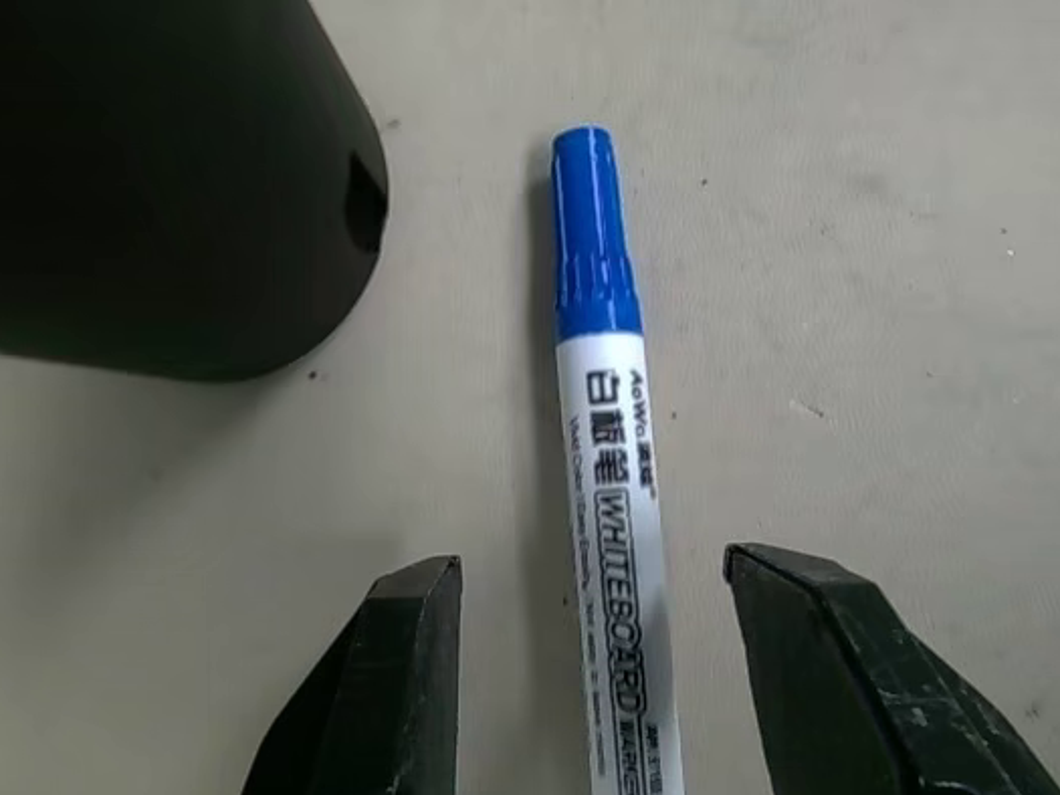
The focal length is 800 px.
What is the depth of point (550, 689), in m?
0.130
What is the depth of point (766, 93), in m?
0.133
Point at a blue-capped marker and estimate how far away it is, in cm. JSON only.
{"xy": [612, 547], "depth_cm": 12.0}
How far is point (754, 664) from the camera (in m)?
0.104
